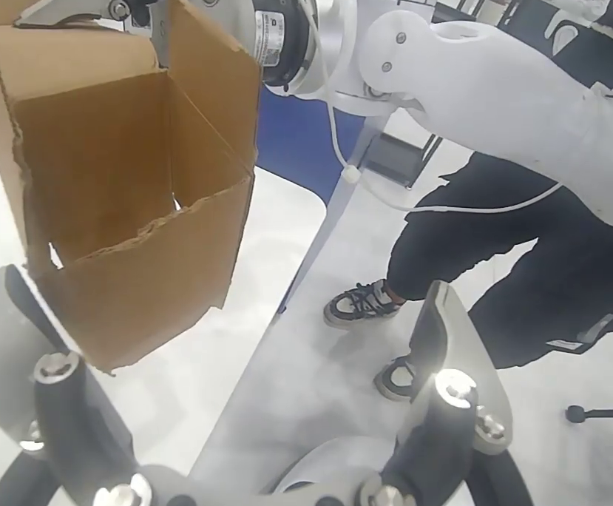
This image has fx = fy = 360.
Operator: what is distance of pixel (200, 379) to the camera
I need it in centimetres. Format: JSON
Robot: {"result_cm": 35.9}
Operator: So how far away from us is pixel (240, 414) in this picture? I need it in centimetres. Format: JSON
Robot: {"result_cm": 98.9}
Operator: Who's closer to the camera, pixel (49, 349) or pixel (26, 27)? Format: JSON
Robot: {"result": "pixel (49, 349)"}
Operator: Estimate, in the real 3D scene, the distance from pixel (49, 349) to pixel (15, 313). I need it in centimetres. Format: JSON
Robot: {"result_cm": 1.2}
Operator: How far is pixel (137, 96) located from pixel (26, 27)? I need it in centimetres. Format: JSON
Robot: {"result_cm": 6.1}
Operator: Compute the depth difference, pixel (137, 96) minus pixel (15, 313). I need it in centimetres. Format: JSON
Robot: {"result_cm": 9.2}
